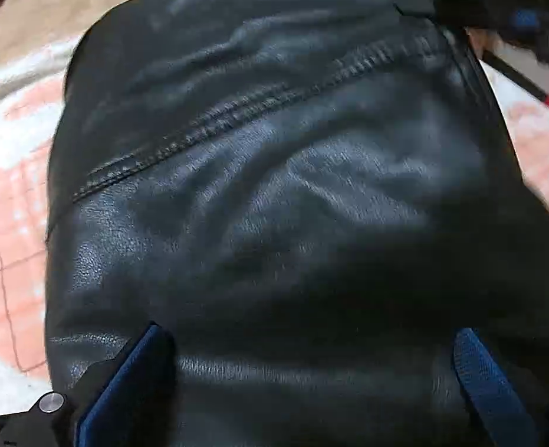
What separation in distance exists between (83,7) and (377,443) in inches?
32.11

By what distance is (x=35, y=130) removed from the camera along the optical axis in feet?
0.979

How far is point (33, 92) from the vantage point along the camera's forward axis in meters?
0.344

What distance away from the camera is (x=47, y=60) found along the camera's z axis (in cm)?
37.3

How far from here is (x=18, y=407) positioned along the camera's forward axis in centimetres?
14.9

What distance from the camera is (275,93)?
12.9cm

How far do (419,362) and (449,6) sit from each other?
13.7cm

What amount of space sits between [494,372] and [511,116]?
36.5 centimetres

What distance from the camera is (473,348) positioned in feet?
0.291

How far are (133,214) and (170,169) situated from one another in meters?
0.020

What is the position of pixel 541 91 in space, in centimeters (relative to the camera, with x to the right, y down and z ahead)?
(113.7, -58.6, 118.5)

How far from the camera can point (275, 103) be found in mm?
128

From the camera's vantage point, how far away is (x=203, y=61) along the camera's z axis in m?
0.140

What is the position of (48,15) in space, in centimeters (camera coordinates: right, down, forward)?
(-49.7, -44.2, 57.3)

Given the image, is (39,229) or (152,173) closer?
(152,173)

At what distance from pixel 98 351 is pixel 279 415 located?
0.202 feet

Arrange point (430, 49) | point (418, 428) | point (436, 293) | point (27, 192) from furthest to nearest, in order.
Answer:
point (27, 192) → point (430, 49) → point (436, 293) → point (418, 428)

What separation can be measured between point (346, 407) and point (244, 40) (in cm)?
14.1

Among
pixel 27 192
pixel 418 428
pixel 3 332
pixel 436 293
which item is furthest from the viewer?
pixel 27 192

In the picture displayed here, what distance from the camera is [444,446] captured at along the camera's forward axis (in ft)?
0.277

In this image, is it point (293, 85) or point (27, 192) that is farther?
point (27, 192)

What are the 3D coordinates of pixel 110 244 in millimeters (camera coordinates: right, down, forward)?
(-58, 7, 120)

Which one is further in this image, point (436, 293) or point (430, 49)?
point (430, 49)
